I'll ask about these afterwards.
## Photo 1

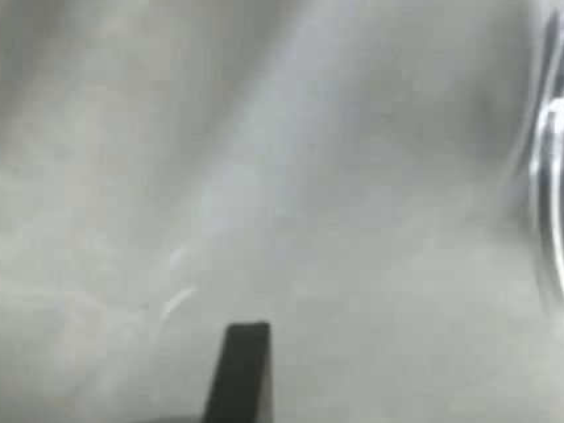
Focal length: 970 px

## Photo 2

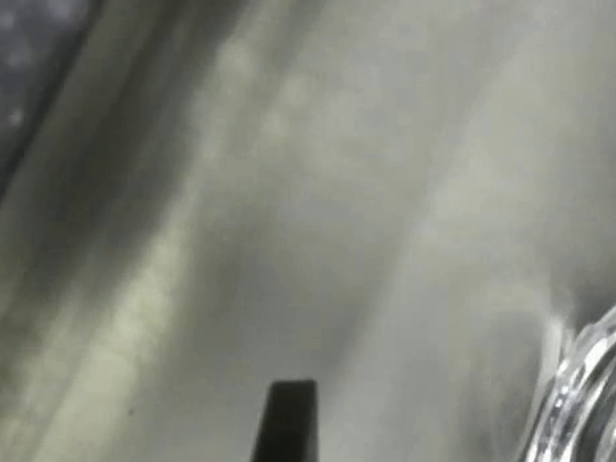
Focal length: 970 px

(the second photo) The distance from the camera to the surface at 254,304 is 249 millimeters.
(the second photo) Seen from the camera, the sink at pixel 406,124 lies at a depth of 255 millimeters.
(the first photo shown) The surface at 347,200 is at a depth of 226 millimeters.
